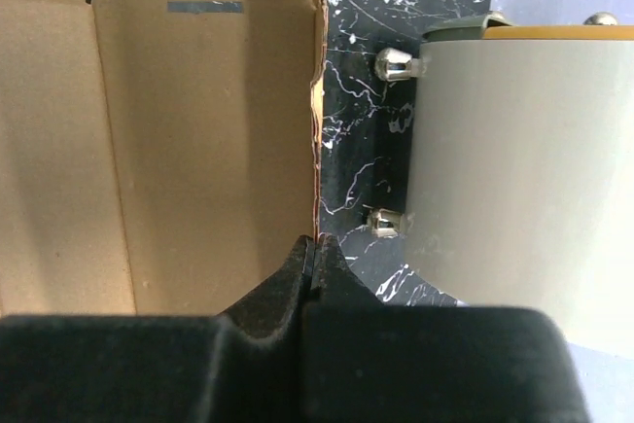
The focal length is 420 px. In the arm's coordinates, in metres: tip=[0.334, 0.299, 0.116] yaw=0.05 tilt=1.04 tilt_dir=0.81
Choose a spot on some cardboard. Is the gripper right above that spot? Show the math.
Cardboard: pixel (123, 114)
Going straight down, the gripper lands at: (209, 213)
Error right in the image ≈ -0.018 m
Error up in the image ≈ 0.043 m
Image right, in the arm's axes = (cos(yaw), sin(yaw)) = (cos(0.05), sin(0.05)) = (0.999, 0.050)
Image up, in the arm's axes = (-sin(yaw), cos(yaw)) = (-0.050, 0.999)
Move = error right × image right + error up × image up = -0.018 × (0.999, 0.050) + 0.043 × (-0.050, 0.999) = (-0.020, 0.042) m
New position = tip + move = (0.334, 0.299) + (-0.020, 0.042) = (0.314, 0.341) m
Distance to move = √((-0.020)² + 0.042²) = 0.047 m
Lined up (within 0.02 m)? 0.047 ≥ 0.02, so no
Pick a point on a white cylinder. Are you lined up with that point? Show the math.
White cylinder: pixel (579, 201)
Going straight down, the gripper lands at: (209, 213)
Error right in the image ≈ 0.137 m
Error up in the image ≈ -0.003 m
Image right, in the arm's axes = (cos(yaw), sin(yaw)) = (cos(0.05), sin(0.05)) = (0.999, 0.050)
Image up, in the arm's axes = (-sin(yaw), cos(yaw)) = (-0.050, 0.999)
Move = error right × image right + error up × image up = 0.137 × (0.999, 0.050) + (-0.003) × (-0.050, 0.999) = (0.137, 0.004) m
New position = tip + move = (0.334, 0.299) + (0.137, 0.004) = (0.471, 0.303) m
Distance to move = √(0.137² + 0.004²) = 0.137 m
Lined up (within 0.02 m)? 0.137 ≥ 0.02, so no
